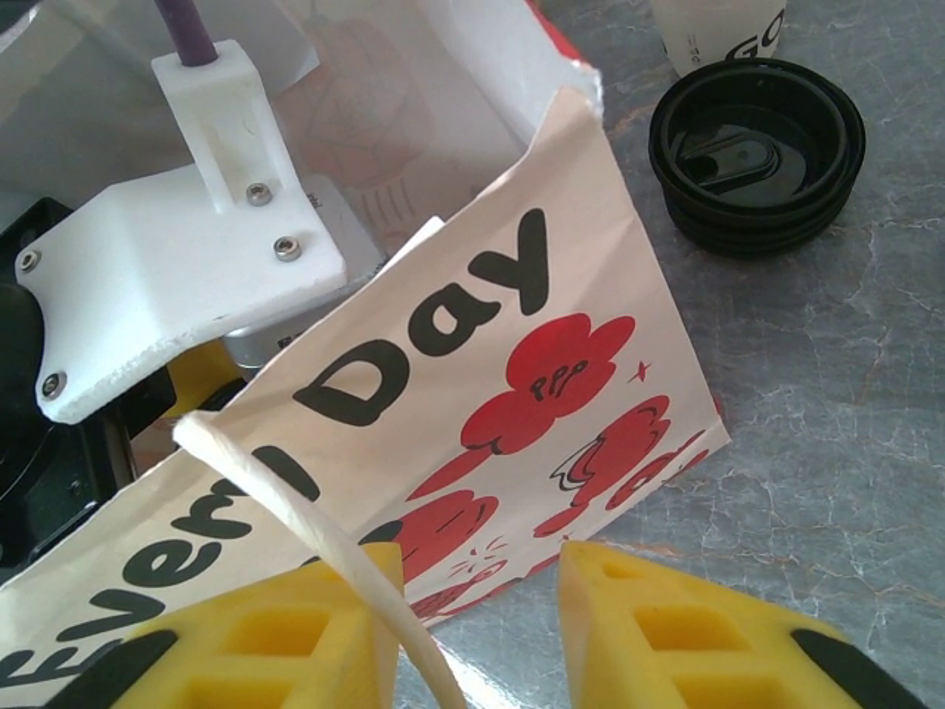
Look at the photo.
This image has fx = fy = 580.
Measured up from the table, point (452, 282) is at 23.8 centimeters.
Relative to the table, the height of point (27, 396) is 24.5 centimeters.
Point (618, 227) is 21.9 centimeters above the table.
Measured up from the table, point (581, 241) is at 22.3 centimeters.
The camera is 31.0 centimeters above the table.
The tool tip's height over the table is 22.0 centimeters.
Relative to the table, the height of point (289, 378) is 24.8 centimeters.
